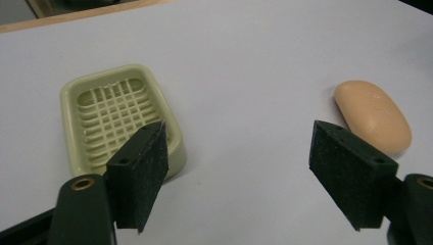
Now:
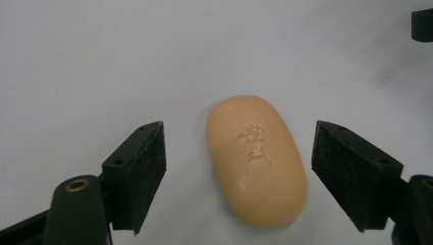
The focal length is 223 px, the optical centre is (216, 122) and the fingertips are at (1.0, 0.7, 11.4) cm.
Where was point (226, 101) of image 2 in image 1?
[346, 82]
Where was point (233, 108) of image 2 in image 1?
[354, 86]
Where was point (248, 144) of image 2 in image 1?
[371, 102]
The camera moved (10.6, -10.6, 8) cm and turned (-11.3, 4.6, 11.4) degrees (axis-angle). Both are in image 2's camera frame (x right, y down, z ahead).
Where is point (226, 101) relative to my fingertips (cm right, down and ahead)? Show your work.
Match in image 1: (346, 82)
Lens distortion: small
With the camera's turn undone = (346, 82) rotated by (11.3, -4.6, -11.4) degrees = (316, 13)
Parallax in x = 316 - 226 = 90 px
Pixels from centre = 316 - 216 = 100 px
Depth = (focal length × move right - pixels from centre × move ahead) / parallax = (223 × 10.6 - 100 × 8) / 90 = (2363.8 - 800) / 90 = 1563.8 / 90 = 17.4 cm
Right of the camera = (x - centre x) × depth / focal length = (226 - 216) × 17.4 / 223 = 0.8 cm
Down from the camera = (y - centre y) × depth / focal length = (101 - 122) × 17.4 / 223 = -1.6 cm
From the fingertips = (right, down, depth) - fingertips = (0.8, -1.6, 17.4) - (1.0, 0.7, 11.4) = (-0.2, -2.3, 6.0) cm
Would closing now pinch that exact spot? no
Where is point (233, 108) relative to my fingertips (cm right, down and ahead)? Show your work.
Match in image 1: (354, 86)
Lens distortion: small
With the camera's turn undone = (354, 86) rotated by (11.3, -4.6, -11.4) degrees = (324, 16)
Parallax in y = 16 - 108 = -92 px
Pixels from centre = 16 - 122 = -106 px
Depth = (focal length × move down - pixels from centre × move ahead) / parallax = (223 × (-10.6) - (-106) × 8) / (-92) = (-2363.8 - (-848)) / (-92) = -1515.8 / (-92) = 16.5 cm
Right of the camera = (x - centre x) × depth / focal length = (233 - 216) × 16.5 / 223 = 1.3 cm
Down from the camera = (y - centre y) × depth / focal length = (108 - 122) × 16.5 / 223 = -1.0 cm
From the fingertips = (right, down, depth) - fingertips = (1.3, -1.0, 16.5) - (1.0, 0.7, 11.4) = (0.3, -1.7, 5.1) cm
Would closing now pinch that exact spot? no
